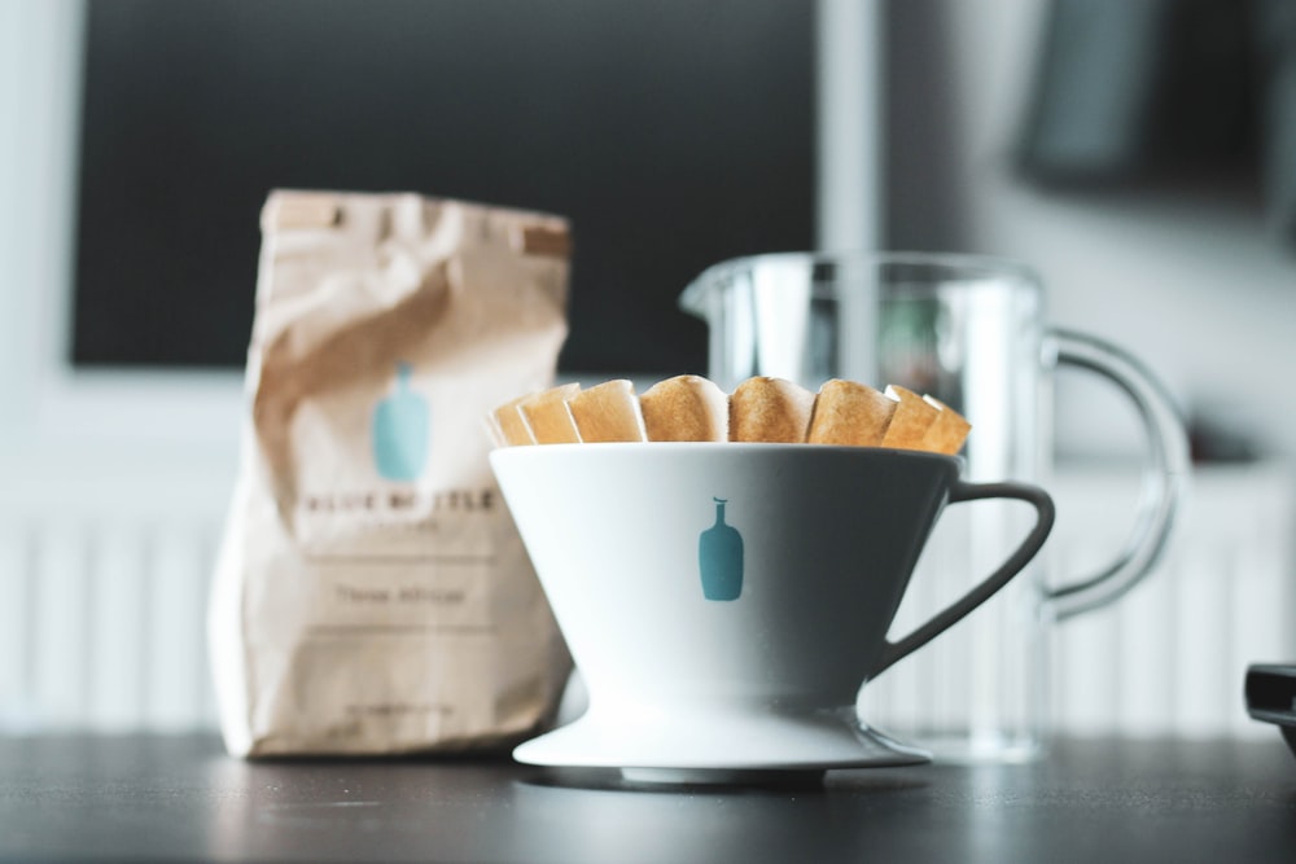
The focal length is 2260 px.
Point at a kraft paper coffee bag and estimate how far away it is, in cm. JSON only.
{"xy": [388, 483], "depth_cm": 72.9}
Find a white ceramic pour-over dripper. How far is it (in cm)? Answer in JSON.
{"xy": [767, 610], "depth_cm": 62.4}
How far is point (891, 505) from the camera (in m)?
0.627
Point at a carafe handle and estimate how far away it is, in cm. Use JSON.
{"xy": [1154, 473], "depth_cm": 78.0}
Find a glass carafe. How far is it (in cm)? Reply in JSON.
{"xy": [1007, 439], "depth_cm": 76.0}
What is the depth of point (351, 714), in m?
0.713
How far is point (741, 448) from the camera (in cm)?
61.2
